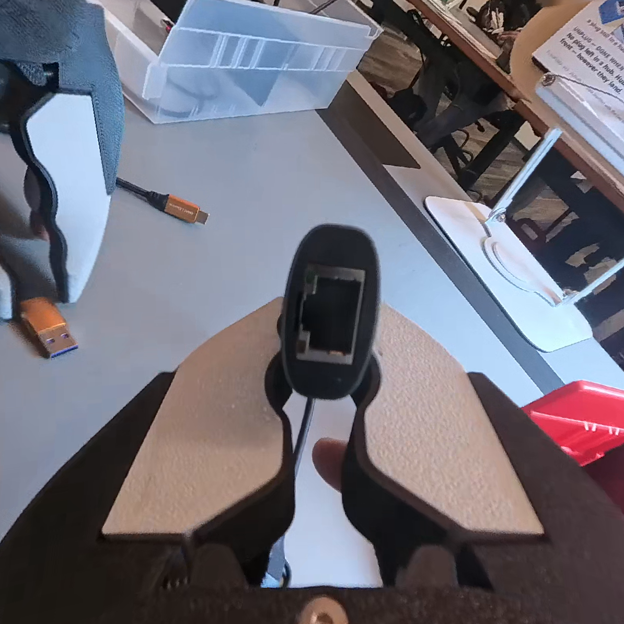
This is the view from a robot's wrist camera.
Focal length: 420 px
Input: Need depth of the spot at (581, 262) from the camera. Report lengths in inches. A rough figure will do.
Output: 85
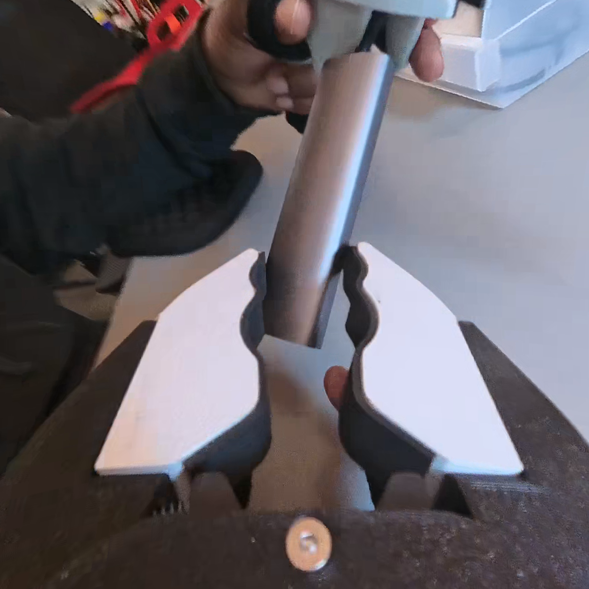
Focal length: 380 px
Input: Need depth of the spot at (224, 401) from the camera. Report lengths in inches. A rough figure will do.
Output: 3
